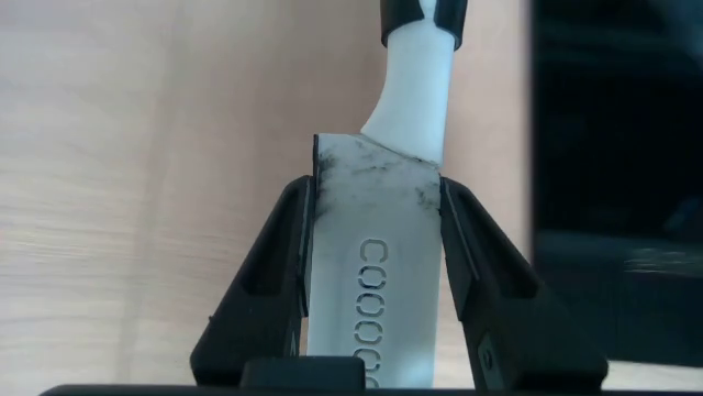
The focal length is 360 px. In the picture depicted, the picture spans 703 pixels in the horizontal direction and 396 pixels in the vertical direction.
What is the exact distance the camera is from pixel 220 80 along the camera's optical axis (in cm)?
20.3

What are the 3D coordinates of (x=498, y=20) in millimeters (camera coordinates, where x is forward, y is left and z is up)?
(216, -91, 108)

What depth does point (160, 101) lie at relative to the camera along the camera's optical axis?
19.9 centimetres

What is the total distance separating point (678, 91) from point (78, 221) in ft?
1.132

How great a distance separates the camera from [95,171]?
0.190 m

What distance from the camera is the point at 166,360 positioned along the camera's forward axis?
0.171 m

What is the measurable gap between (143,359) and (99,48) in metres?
0.175

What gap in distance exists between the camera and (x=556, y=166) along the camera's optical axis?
197 mm

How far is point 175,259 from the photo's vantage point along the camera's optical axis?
0.181 m

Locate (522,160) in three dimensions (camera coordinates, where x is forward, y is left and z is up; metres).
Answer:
(0.197, -0.096, 0.021)

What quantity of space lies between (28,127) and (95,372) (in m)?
0.136

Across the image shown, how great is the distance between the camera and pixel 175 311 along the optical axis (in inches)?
6.91

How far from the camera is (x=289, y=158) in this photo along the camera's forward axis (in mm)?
194

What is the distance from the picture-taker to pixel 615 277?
0.186 metres

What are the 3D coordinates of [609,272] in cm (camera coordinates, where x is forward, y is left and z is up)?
(18.6, -13.7, -3.9)

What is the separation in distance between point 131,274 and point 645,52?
31.7cm

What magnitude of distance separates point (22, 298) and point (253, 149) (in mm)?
135

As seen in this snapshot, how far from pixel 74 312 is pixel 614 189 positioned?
0.290 meters
